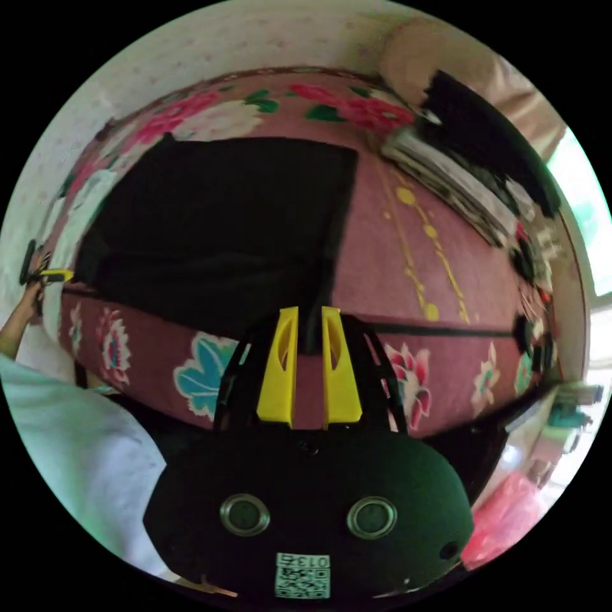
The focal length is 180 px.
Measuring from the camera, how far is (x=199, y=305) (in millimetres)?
266

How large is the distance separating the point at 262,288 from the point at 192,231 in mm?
192

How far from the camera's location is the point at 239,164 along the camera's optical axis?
315mm

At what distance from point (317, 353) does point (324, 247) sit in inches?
6.78

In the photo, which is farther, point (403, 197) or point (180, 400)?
point (403, 197)

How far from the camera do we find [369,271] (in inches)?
11.31

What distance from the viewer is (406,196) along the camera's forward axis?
1.062 feet

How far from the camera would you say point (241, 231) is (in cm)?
28.8

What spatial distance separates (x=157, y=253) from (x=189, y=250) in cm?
8.5

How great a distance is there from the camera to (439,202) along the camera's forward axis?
32.9cm

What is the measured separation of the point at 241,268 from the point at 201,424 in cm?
28.5

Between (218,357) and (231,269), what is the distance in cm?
14.4

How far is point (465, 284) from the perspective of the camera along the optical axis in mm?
297

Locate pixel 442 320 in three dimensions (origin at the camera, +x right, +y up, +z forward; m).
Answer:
(0.256, -0.019, 0.282)

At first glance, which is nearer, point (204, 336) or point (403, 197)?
point (204, 336)

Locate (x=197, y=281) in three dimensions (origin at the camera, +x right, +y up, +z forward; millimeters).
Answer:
(-191, 51, 271)

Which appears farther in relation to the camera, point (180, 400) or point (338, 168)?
point (338, 168)

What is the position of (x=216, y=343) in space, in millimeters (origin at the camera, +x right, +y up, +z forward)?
(-145, -51, 259)

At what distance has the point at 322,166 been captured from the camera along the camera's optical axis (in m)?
0.321

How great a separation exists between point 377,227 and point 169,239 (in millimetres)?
412

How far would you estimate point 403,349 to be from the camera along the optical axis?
0.271 metres
